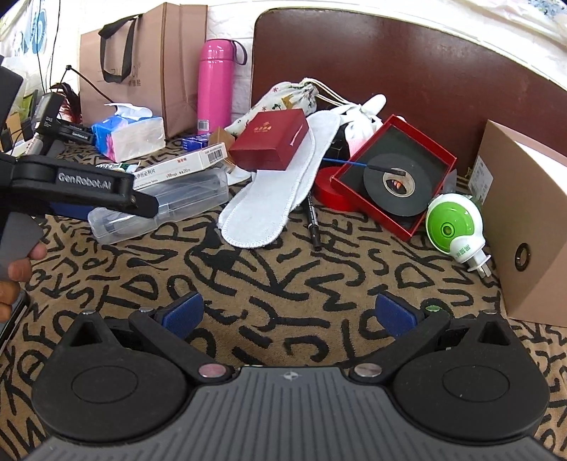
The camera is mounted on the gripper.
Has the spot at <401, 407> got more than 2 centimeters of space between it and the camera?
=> yes
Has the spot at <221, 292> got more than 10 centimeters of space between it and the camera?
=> yes
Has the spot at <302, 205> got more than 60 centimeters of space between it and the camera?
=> no
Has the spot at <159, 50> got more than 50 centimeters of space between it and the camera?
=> no
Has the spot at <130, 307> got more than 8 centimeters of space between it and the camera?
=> yes
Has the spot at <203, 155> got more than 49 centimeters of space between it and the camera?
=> no
